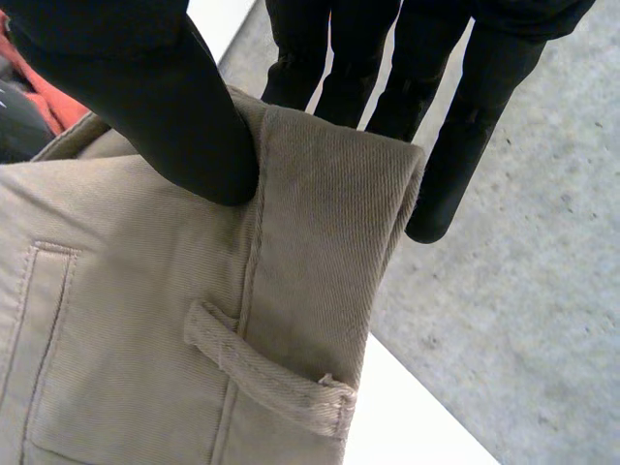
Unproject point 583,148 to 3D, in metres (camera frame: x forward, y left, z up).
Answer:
(0.595, -0.436, 0.127)

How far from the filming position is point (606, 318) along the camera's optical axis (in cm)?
58.0

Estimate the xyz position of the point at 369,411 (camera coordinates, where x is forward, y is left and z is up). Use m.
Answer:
(0.552, -0.092, -0.264)

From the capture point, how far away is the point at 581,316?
595 millimetres

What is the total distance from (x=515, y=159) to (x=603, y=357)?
1.107 ft

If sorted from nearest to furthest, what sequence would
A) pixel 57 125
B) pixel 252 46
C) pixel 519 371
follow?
1. pixel 57 125
2. pixel 519 371
3. pixel 252 46

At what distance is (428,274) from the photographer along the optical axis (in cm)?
70.8

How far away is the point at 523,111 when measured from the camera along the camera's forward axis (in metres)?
0.633

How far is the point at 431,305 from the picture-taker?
2.318 feet

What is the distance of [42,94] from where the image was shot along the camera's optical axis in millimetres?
471

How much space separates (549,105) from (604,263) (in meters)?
0.265

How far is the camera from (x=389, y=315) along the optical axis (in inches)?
29.32

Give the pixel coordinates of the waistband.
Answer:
(320, 223)

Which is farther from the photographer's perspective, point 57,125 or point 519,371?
point 519,371

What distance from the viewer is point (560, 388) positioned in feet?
1.995

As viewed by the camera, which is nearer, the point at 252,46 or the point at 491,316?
the point at 491,316

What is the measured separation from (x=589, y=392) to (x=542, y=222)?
0.899ft

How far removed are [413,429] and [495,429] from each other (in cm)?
19.2
